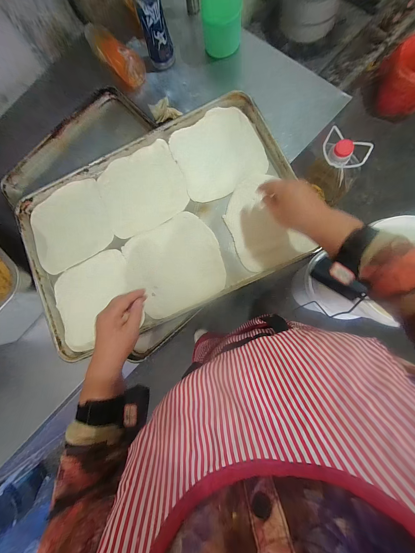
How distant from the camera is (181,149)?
0.491m

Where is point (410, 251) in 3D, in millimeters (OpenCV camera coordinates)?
(247, -30, 260)

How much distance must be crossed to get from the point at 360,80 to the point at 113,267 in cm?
187.0

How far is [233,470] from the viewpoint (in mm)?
162

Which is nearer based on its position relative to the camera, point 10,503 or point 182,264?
point 182,264

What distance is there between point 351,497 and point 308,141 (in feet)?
2.120

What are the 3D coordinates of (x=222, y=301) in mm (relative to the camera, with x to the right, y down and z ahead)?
(99, 158, 1369)

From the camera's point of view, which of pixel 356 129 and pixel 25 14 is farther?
pixel 356 129

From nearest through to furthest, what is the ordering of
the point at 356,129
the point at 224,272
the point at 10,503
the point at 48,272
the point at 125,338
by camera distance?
1. the point at 125,338
2. the point at 224,272
3. the point at 48,272
4. the point at 10,503
5. the point at 356,129

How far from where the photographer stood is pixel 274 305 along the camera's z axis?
128.2 cm

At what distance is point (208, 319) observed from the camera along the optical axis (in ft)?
4.464

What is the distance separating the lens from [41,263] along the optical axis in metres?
0.501

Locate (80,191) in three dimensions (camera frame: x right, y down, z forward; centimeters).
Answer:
(-30.6, -20.3, 51.1)

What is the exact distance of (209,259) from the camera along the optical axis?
463mm

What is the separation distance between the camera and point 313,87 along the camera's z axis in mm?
557

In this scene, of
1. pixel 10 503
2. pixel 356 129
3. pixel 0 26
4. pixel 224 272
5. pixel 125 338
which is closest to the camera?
pixel 125 338

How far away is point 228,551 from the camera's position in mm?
130

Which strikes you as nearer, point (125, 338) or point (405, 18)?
point (125, 338)

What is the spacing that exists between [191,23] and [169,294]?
32.29 inches

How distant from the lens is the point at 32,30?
63.4 cm

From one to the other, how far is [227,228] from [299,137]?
0.327 m

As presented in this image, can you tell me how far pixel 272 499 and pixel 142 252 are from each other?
43.9cm

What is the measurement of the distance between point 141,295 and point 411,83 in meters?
1.712
